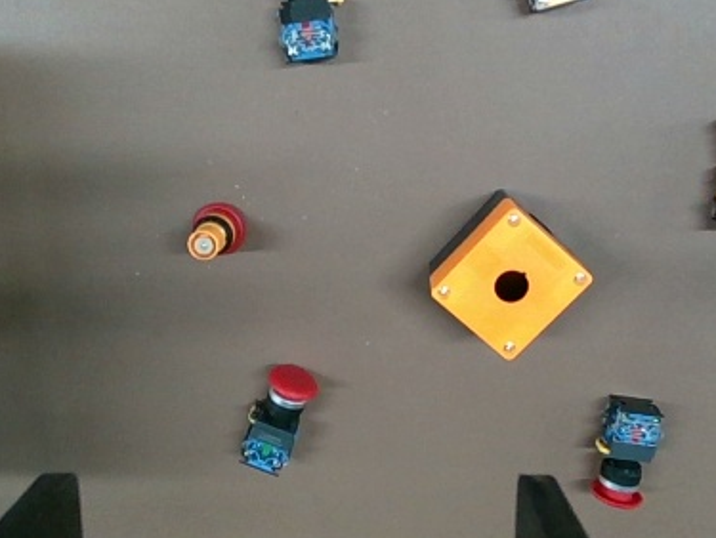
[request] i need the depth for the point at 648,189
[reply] 0.509 metres.
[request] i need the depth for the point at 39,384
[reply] 0.584 metres.
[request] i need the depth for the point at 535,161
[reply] 0.508 metres.
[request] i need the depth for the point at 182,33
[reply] 0.496 metres.
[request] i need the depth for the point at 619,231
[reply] 0.520 metres.
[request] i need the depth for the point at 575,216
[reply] 0.518 metres.
